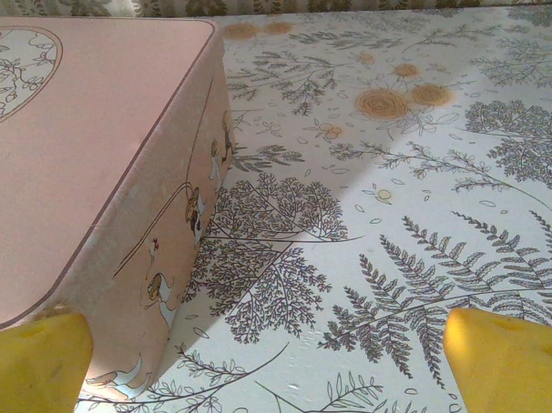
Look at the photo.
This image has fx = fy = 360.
Operator question: how far should I jog the arm left/right and up/down to center on the box at pixel x=70, y=150? Give it in centimeters. Return JSON. Use signs: + is right and up.
Answer: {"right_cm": -7.2, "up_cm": 3.1}
3 centimetres forward along the gripper axis — would that still leave it short of the box at pixel x=70, y=150? Return JSON.
Answer: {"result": true}
